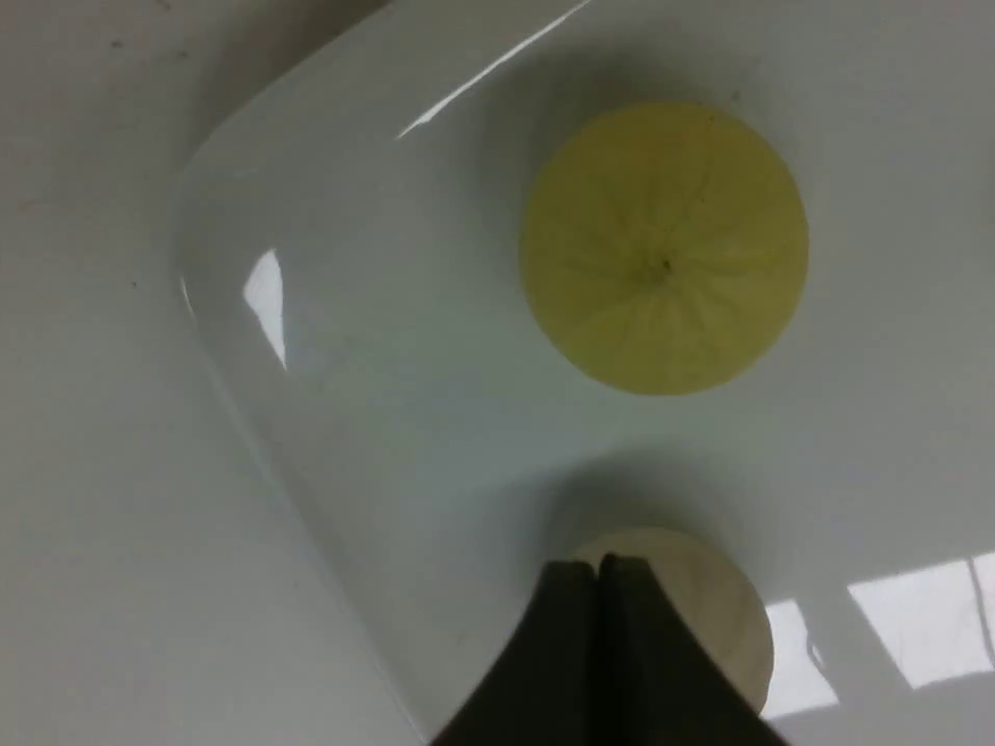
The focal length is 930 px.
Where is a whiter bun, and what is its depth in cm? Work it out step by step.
Location: (718, 612)
Edges: (618, 531), (774, 660)
Apparent span = √((774 - 618)² + (660 - 531)²) = 202 px
Actual span ≈ 4.3 cm
Depth = focal length · actual span / apparent span = 930 · 4.3 / 202 = 19.8 cm
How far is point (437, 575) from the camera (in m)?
0.22
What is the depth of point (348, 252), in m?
0.20
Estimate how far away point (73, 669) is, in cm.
23.1
